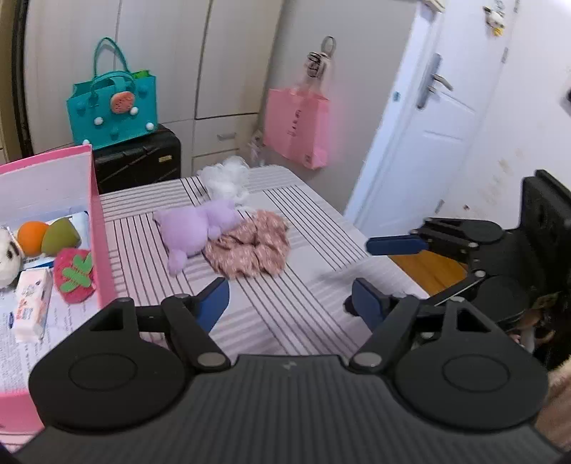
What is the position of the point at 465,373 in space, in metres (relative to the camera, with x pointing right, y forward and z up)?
(0.043, 0.046, -0.038)

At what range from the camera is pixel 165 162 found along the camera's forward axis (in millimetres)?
841

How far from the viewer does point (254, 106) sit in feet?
3.995

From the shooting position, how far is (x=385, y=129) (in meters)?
0.811

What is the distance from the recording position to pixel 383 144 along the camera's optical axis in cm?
85.5

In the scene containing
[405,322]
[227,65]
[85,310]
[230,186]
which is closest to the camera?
[405,322]

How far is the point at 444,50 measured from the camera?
2.272ft

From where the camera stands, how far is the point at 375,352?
0.063 m

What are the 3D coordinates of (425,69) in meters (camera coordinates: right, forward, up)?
(0.466, 0.712, 0.511)

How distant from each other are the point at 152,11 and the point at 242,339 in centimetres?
102.6

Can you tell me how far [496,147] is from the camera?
1.176 m

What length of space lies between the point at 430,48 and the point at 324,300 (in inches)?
34.16

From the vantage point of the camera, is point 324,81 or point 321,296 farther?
point 324,81

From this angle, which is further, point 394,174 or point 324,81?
point 394,174

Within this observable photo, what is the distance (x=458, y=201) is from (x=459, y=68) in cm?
93.0

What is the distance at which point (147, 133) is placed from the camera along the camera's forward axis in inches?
30.82

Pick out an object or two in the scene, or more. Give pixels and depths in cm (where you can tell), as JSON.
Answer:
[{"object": "white door", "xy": [425, 143], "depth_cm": 98.4}, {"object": "black suitcase", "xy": [139, 161], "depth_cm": 76.2}, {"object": "pink box", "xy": [98, 228]}, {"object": "panda plush", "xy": [7, 257]}, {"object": "red strawberry plush", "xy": [73, 277], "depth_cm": 20.1}, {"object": "pink bag", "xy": [298, 129], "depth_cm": 98.0}]

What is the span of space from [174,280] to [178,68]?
919 mm
